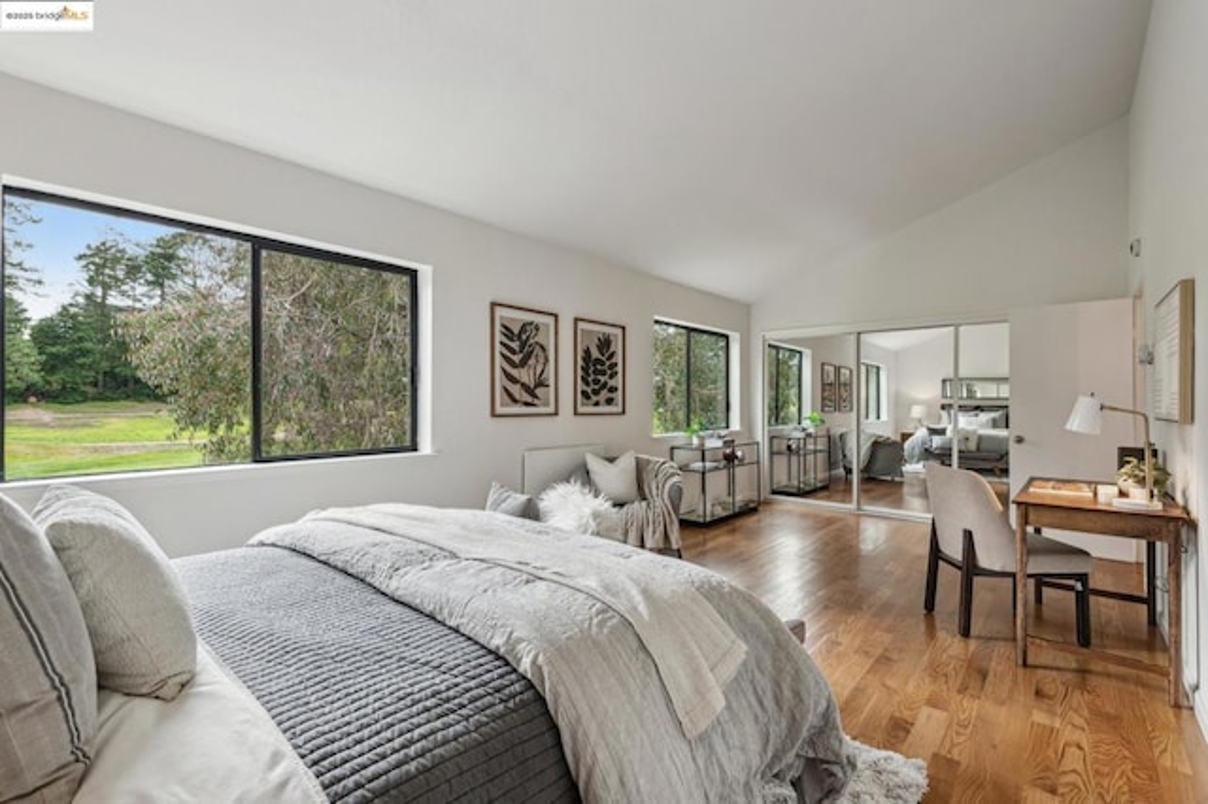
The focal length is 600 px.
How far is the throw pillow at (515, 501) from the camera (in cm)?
347.5
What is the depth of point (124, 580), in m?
0.96
